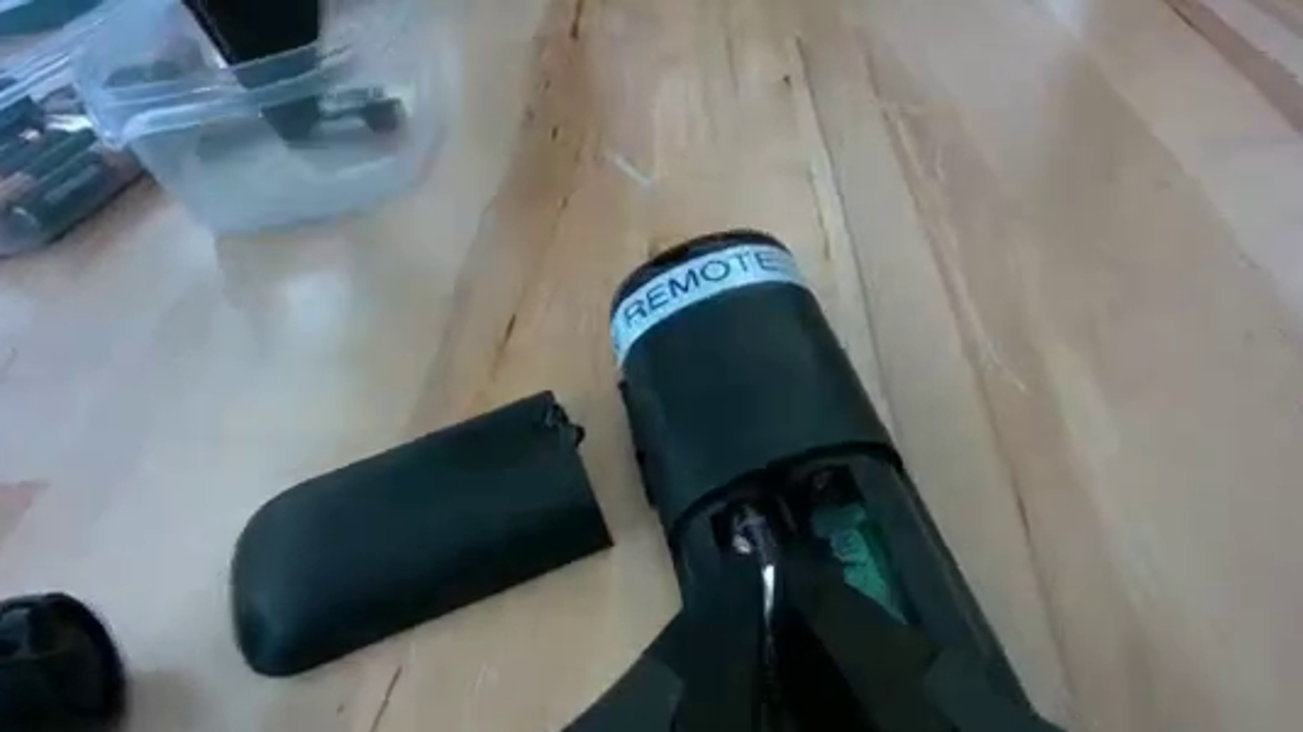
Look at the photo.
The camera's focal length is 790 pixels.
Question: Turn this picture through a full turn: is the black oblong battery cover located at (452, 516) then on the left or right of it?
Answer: left

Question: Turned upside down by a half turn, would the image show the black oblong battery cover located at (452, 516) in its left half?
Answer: no

